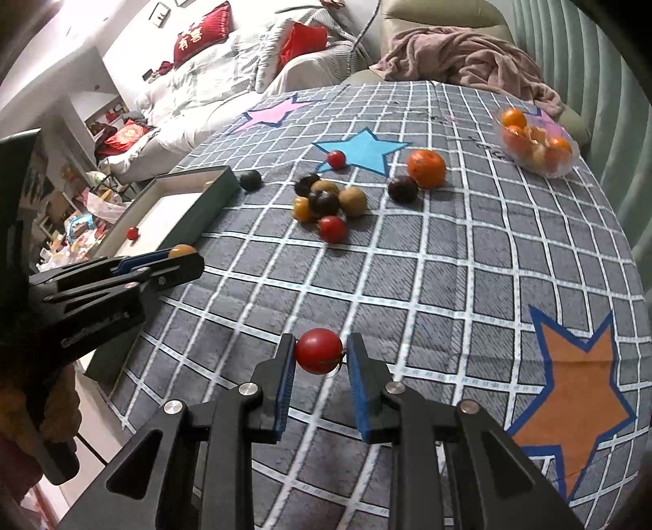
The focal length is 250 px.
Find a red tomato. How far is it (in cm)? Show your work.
Location: (319, 351)
Edges: (319, 327), (319, 375)
Apparent span = 375 - 327 = 48 px
True span: about 2.3 cm
Depth = focal length * true span / apparent span = 250 * 2.3 / 48 = 12.0 cm
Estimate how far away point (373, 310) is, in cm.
16.1
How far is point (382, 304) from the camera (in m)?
0.162
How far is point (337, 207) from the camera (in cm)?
19.8
